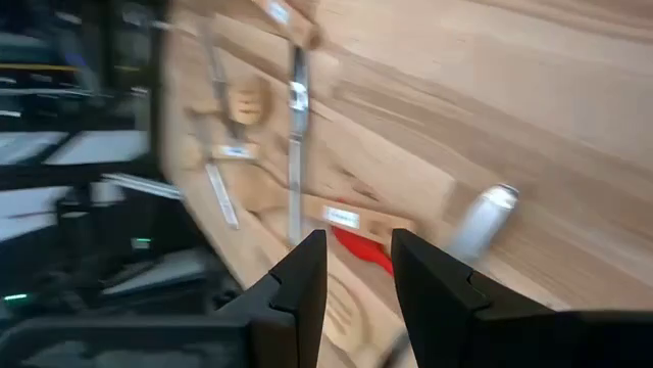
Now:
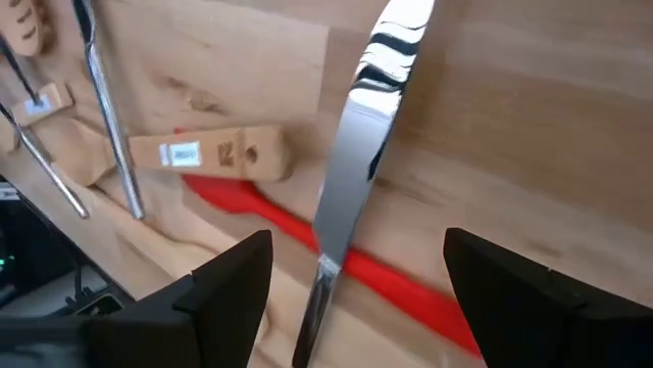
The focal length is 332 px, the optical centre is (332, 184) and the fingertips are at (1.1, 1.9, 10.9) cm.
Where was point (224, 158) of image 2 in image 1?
[372, 229]
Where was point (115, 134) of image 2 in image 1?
[298, 190]
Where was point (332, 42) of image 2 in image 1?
[457, 187]
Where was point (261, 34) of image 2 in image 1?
[415, 168]
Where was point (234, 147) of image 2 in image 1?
[382, 225]
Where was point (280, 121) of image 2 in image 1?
[415, 218]
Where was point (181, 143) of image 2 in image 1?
[343, 210]
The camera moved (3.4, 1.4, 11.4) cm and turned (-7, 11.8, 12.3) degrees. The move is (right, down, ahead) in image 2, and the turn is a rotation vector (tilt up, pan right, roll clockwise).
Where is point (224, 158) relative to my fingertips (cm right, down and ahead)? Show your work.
Match in image 1: (372, 229)
Lens distortion: small
With the camera's turn undone = (372, 229) rotated by (7, -11.8, -12.3) degrees = (308, 186)
Shift in x = 308 − 224 = 84 px
Pixels from centre = 308 − 332 = -24 px
Depth = (focal length × move right − pixels from centre × move ahead) / shift = (332 × 3.4 − (-24) × 11.4) / 84 = (1128.8 − (-273.6)) / 84 = 1402.4 / 84 = 16.7 cm
Right of the camera = (x − centre x) × depth / focal length = (224 − 332) × 16.7 / 332 = -5.4 cm
Down from the camera = (y − centre y) × depth / focal length = (158 − 184) × 16.7 / 332 = -1.3 cm
From the fingertips = (right, down, depth) − fingertips = (-5.4, -1.3, 16.7) − (1.1, 1.9, 10.9) = (-6.5, -3.2, 5.8) cm
Between the fingers? no
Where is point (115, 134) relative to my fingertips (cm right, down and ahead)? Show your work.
Match in image 1: (298, 190)
Lens distortion: small
With the camera's turn undone = (298, 190) rotated by (7, -11.8, -12.3) degrees = (224, 164)
Shift in x = 224 − 115 = 109 px
Pixels from centre = 224 − 332 = -108 px
Depth = (focal length × move right − pixels from centre × move ahead) / shift = (332 × 3.4 − (-108) × 11.4) / 109 = (1128.8 − (-1231.2)) / 109 = 2360 / 109 = 21.7 cm
Right of the camera ≈ -14.4 cm
Down from the camera ≈ -3.3 cm
From the fingertips = (right, down, depth) − fingertips = (-14.4, -3.3, 21.7) − (1.1, 1.9, 10.9) = (-15.5, -5.2, 10.8) cm
Between the fingers? no
